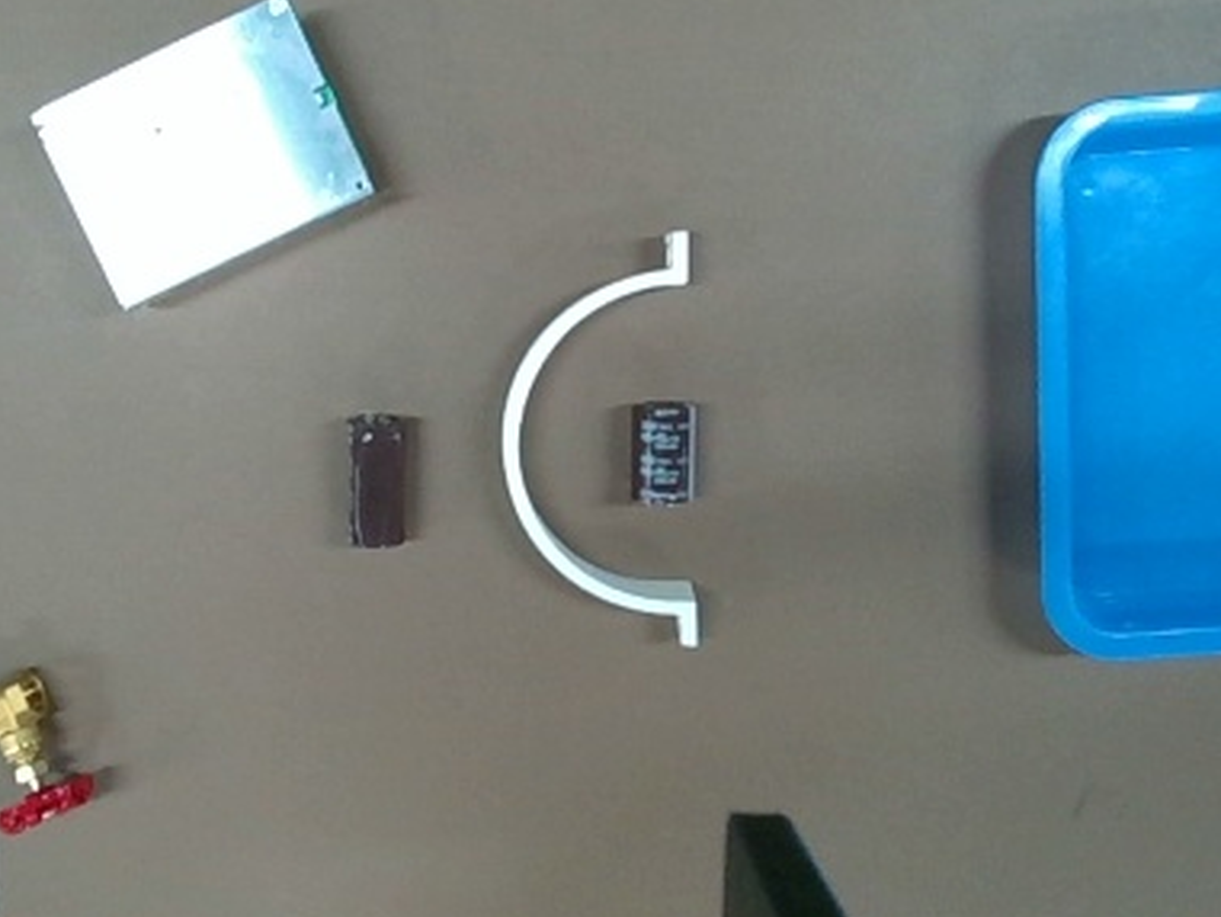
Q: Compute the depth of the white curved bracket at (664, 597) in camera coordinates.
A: About 0.602 m from the camera.
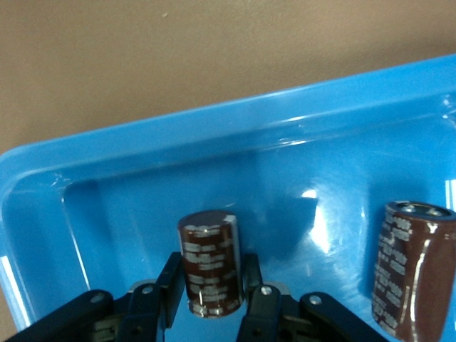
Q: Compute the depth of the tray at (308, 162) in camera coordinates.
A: About 0.143 m from the camera.
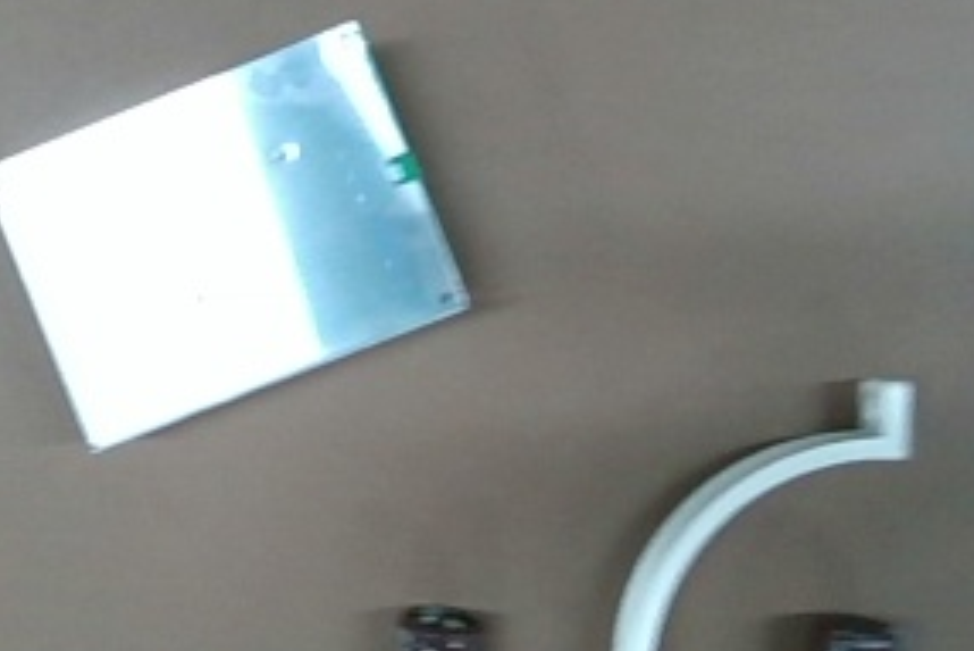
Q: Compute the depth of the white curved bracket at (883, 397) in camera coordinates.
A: About 0.429 m from the camera.
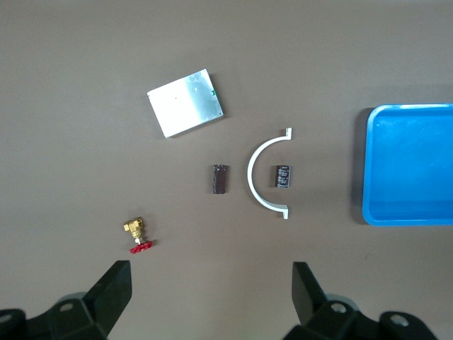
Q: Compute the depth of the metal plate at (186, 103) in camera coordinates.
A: About 0.560 m from the camera.
